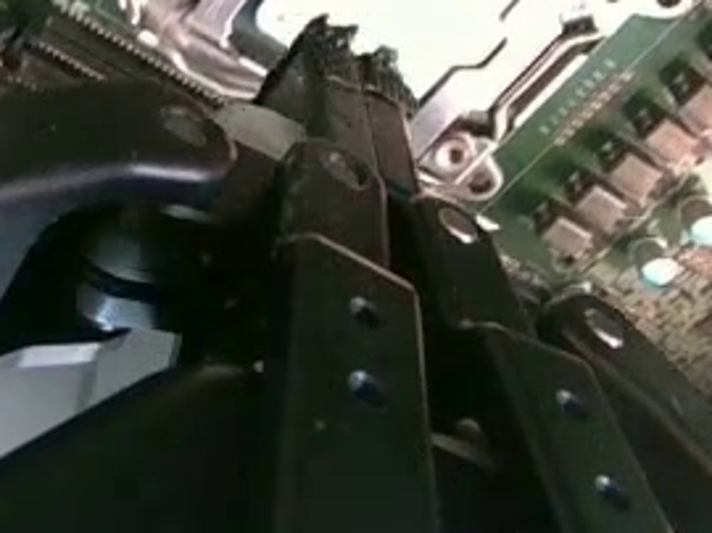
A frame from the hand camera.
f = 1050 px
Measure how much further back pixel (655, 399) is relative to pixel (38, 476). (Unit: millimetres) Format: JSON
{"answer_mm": 42}

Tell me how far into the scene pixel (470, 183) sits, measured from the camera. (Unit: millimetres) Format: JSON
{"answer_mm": 234}

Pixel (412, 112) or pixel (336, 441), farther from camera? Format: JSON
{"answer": "pixel (412, 112)"}

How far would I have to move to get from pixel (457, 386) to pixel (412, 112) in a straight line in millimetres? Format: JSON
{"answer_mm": 117}

